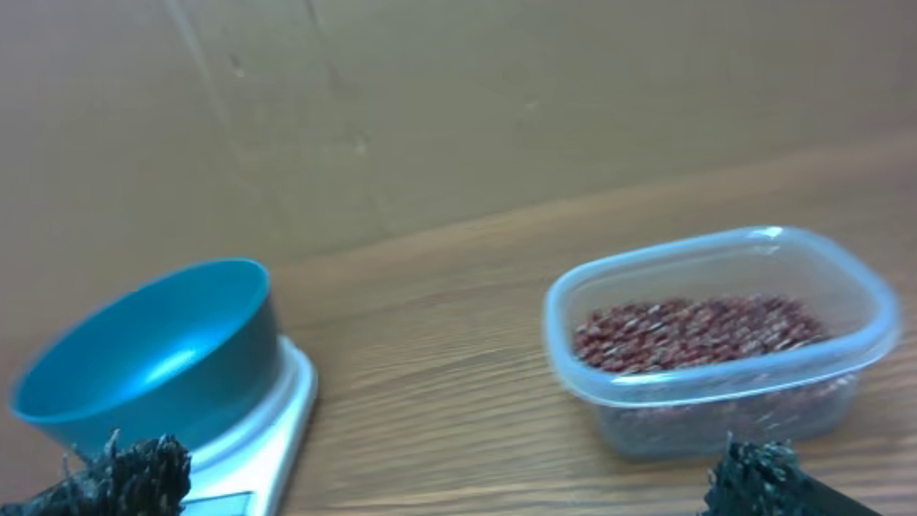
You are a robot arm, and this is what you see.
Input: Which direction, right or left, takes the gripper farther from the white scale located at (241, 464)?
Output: right
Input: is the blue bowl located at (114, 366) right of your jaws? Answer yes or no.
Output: no
